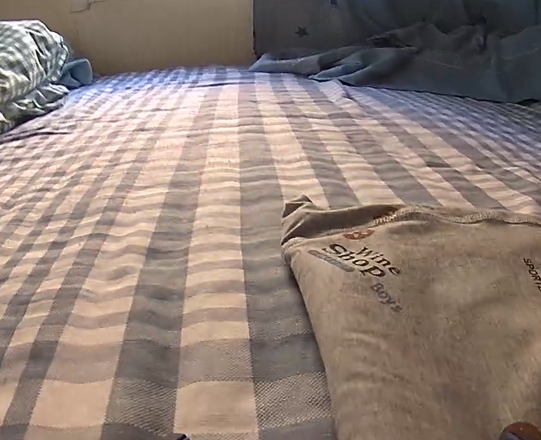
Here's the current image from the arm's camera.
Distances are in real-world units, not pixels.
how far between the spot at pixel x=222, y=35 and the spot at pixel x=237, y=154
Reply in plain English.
The spot at pixel x=222, y=35 and the spot at pixel x=237, y=154 are 95.3 cm apart.
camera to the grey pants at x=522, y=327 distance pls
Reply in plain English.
Seen from the camera, the grey pants at x=522, y=327 lie at a depth of 17.6 cm.
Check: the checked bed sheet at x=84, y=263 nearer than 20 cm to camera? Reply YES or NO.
NO
